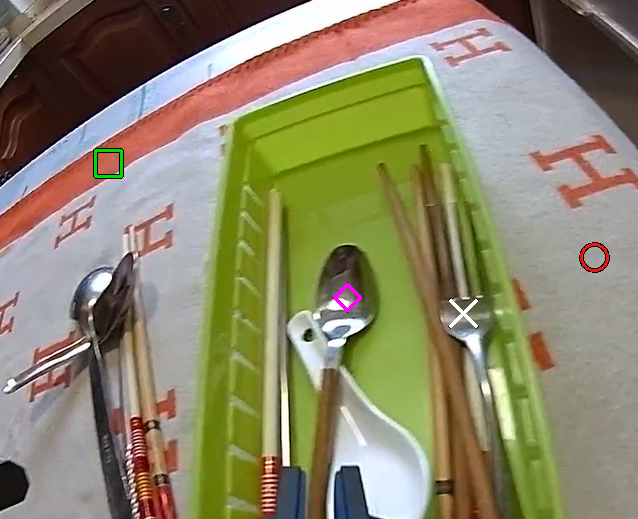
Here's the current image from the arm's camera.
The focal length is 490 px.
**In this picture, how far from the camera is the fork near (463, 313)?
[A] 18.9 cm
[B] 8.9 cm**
A

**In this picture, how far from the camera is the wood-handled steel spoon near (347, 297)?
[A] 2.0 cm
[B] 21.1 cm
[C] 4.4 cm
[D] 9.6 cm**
B

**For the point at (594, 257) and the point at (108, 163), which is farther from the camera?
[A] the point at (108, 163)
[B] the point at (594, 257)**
A

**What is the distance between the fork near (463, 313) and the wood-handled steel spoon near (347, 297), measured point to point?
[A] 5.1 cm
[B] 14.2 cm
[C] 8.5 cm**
A

